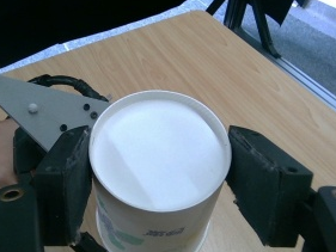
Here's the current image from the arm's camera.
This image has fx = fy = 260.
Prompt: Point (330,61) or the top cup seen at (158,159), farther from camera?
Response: The farther one is point (330,61).

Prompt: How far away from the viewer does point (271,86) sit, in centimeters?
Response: Approximately 46.8 cm.

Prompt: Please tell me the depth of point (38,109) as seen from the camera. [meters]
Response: I'd estimate 0.142 m.

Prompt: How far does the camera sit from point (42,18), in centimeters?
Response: That's 114.8 cm.

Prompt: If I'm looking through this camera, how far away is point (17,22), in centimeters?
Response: 109.1 cm from the camera.

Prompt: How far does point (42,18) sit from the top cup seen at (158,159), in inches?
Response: Around 51.7 in, point to point.

